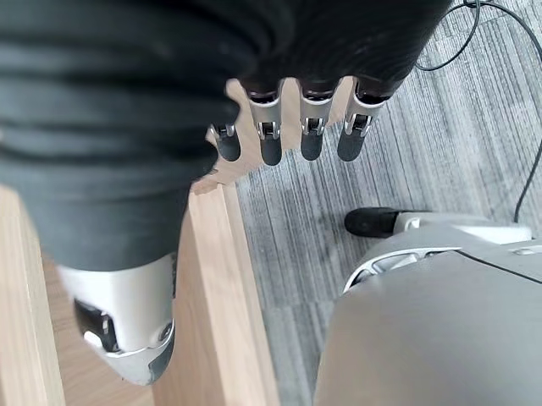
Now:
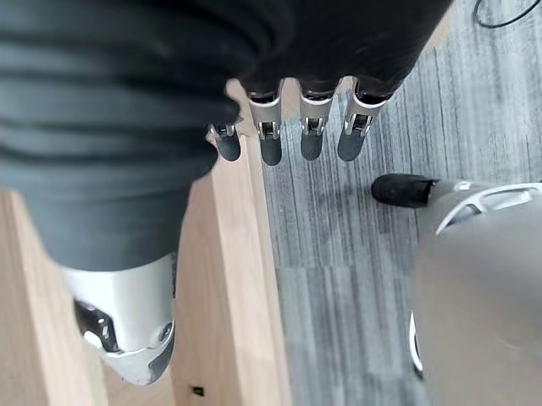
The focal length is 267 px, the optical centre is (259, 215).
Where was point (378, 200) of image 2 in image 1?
[352, 233]
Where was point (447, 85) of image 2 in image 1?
[400, 125]
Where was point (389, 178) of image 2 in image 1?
[360, 212]
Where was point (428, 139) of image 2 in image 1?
[389, 173]
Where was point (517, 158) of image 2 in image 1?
[473, 184]
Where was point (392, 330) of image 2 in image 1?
hidden
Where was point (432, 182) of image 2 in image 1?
[398, 212]
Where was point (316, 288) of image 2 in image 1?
[304, 327]
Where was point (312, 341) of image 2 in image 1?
[305, 385]
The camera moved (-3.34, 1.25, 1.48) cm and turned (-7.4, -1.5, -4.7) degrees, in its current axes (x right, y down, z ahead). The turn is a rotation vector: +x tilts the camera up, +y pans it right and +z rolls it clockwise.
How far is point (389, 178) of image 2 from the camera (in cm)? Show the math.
In image 1: (360, 212)
Lens distortion: small
Corrected for the turn = (360, 212) rotated by (7.4, 1.5, 4.7) degrees = (370, 186)
Shift in x = 370 - 389 = -19 px
Pixels from centre = 370 - 259 = 111 px
Depth = (focal length * move right - pixels from centre * move ahead) / shift = (267 * (-3.34) - 111 * 1.48) / (-19) = (-891.78 - 164.28) / (-19) = -1056.06 / (-19) = 55.6 cm
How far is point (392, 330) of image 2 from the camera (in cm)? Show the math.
In image 1: hidden, so can't triangulate
Depth ~ 58.9 cm
